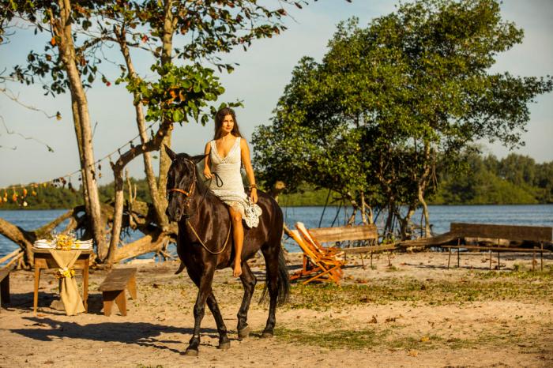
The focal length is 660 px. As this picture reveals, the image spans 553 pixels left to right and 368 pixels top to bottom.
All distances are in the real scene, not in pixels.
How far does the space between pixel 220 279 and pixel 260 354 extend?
7.95m

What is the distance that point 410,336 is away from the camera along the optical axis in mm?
8609

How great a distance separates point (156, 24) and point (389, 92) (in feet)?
29.2

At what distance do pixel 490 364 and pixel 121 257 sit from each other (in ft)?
47.0

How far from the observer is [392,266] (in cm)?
1738

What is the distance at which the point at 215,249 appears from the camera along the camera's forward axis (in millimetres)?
7879

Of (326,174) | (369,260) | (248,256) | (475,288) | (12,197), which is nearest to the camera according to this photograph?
(248,256)

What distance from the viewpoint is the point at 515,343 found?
7.88 m

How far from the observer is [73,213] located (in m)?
20.2

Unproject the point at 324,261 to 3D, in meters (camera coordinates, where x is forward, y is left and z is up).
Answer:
(14.17, -1.03, -1.68)

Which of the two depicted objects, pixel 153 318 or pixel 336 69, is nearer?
pixel 153 318

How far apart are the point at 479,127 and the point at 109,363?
2157cm

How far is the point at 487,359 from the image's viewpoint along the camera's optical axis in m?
6.98

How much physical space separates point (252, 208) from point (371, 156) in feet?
54.9

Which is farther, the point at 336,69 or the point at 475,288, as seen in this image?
the point at 336,69

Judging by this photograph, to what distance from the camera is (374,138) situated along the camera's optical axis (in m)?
24.1

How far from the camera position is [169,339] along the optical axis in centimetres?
873

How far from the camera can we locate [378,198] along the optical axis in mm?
25484

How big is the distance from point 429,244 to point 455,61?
852cm

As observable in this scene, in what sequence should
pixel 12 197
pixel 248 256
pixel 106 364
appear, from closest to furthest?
1. pixel 106 364
2. pixel 248 256
3. pixel 12 197

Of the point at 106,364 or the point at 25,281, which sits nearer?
the point at 106,364

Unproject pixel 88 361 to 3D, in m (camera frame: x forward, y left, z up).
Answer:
(7.34, 2.10, -1.98)

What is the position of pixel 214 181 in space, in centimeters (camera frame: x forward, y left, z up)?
(831, 79, 4)
